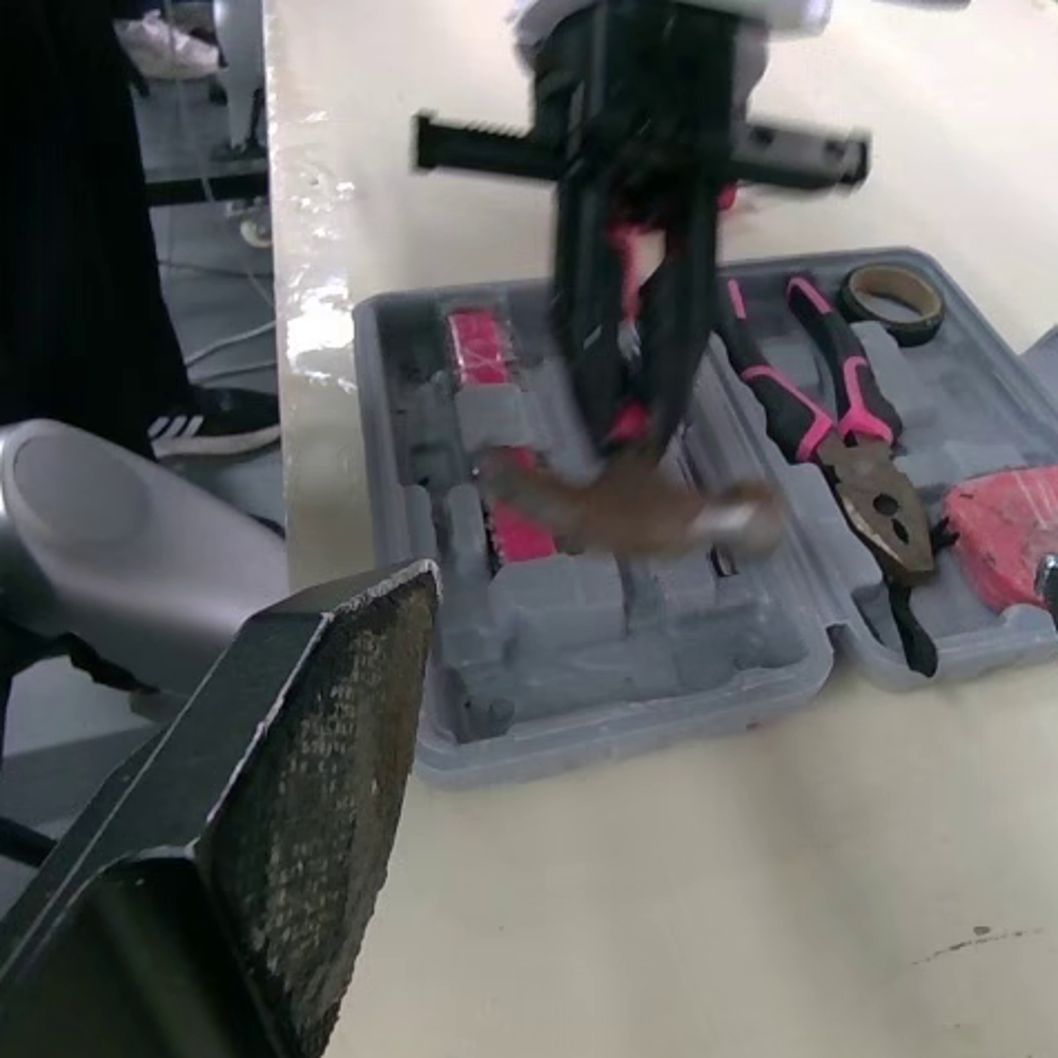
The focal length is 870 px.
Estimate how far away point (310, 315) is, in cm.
35.5
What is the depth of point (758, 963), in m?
0.208
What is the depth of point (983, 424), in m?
0.317
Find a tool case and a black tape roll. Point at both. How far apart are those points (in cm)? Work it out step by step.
Tool case: pixel (571, 658), depth ≈ 24.6 cm
Black tape roll: pixel (872, 283), depth ≈ 36.6 cm
Difference in the image plane ≈ 18.2 cm
Depth difference = 36.6 - 24.6 = 12.0 cm
Distance = √(difference in the image plane² + depth difference²) = √(18.2² + 12.0²) = 21.8 cm
